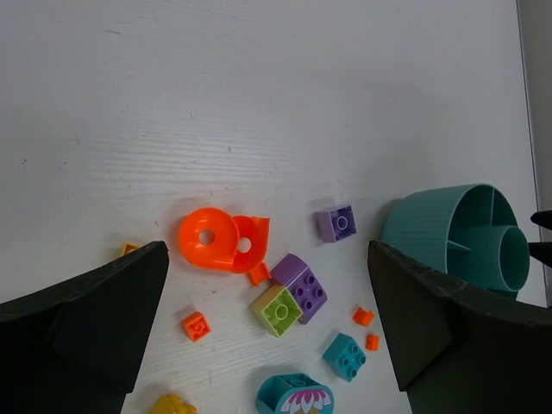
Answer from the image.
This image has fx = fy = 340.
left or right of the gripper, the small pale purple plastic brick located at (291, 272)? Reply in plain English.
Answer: Aligning the TCP with the small pale purple plastic brick located at (291, 272) requires a shift to the right.
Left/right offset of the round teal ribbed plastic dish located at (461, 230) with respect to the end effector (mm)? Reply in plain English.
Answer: Taken left-right from the claw, the round teal ribbed plastic dish is located 201 millimetres to the right.
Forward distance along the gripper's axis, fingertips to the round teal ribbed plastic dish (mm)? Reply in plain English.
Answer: Only counting the approach direction, the round teal ribbed plastic dish is forward of the fingertip plane by 128 millimetres.
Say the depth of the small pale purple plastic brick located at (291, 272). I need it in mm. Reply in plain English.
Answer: In this image, the depth of the small pale purple plastic brick located at (291, 272) is roughly 305 millimetres.
